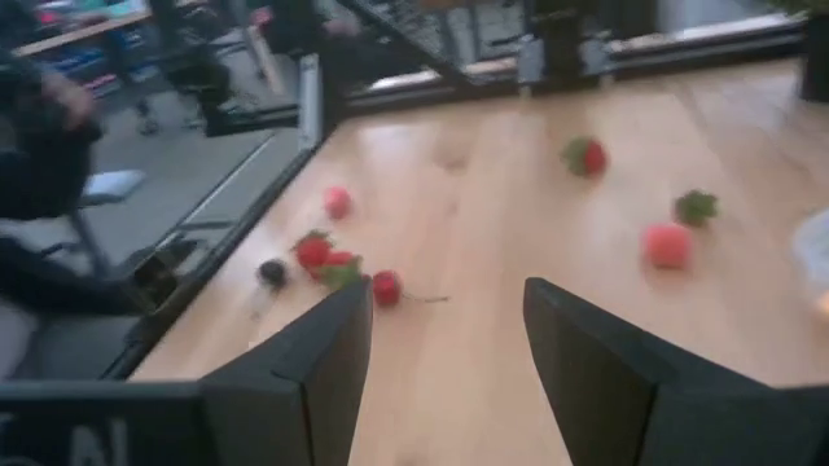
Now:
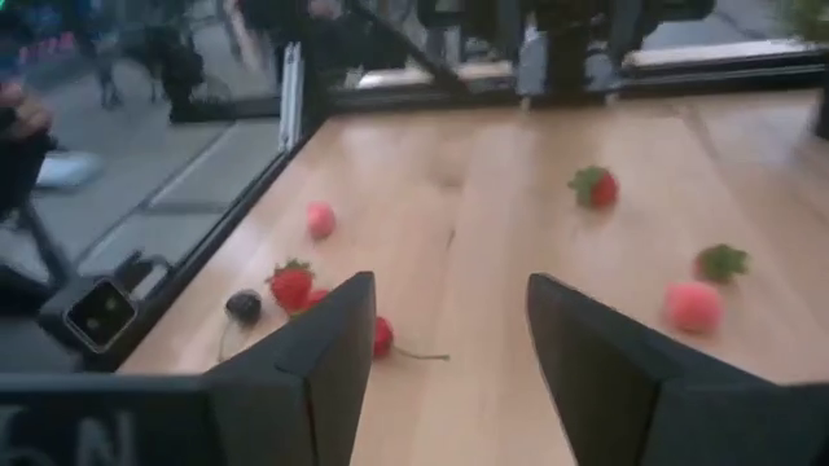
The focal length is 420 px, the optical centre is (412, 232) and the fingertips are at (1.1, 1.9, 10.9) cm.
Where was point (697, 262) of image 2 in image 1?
[674, 209]
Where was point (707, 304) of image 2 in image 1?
[678, 241]
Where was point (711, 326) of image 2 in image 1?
[684, 261]
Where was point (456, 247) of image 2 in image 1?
[458, 218]
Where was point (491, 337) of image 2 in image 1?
[488, 284]
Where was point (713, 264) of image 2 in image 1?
[686, 208]
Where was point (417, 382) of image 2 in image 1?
[421, 324]
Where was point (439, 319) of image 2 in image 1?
[443, 272]
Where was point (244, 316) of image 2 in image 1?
[273, 280]
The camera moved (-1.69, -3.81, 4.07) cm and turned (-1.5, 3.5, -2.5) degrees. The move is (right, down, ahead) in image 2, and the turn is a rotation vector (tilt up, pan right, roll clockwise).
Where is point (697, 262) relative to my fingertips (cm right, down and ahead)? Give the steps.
Same point in image 1: (674, 209)
Lens distortion: small
Without the rotation = (674, 209) rotated by (1.5, -3.5, 2.5) degrees = (641, 209)
Shift in x = 641 − 697 = -56 px
Pixels from centre = 641 − 412 = 229 px
Depth = (focal length × move right − pixels from centre × move ahead) / shift = (420 × (-1.69) − 229 × 4.07) / (-56) = (-709.8 − 932.03) / (-56) = -1641.83 / (-56) = 29.3 cm
Right of the camera ≈ 20.2 cm
Down from the camera ≈ 2.1 cm
Offset = (right, down, depth) − fingertips = (20.2, 2.1, 29.3) − (1.1, 1.9, 10.9) = (19.1, 0.2, 18.4) cm
Is that point where the fingertips would close? no
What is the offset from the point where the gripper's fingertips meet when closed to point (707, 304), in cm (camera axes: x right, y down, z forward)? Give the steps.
Same point in image 1: (678, 241)
Lens distortion: small
Without the rotation = (678, 241) rotated by (1.5, -3.5, 2.5) degrees = (643, 241)
Shift in x = 643 − 707 = -64 px
Pixels from centre = 643 − 412 = 231 px
Depth = (focal length × move right − pixels from centre × move ahead) / shift = (420 × (-1.69) − 231 × 4.07) / (-64) = (-709.8 − 940.17) / (-64) = -1649.97 / (-64) = 25.8 cm
Right of the camera ≈ 18.4 cm
Down from the camera ≈ 4.5 cm
Offset = (right, down, depth) − fingertips = (18.4, 4.5, 25.8) − (1.1, 1.9, 10.9) = (17.3, 2.6, 14.9) cm
Is that point where the fingertips would close? no
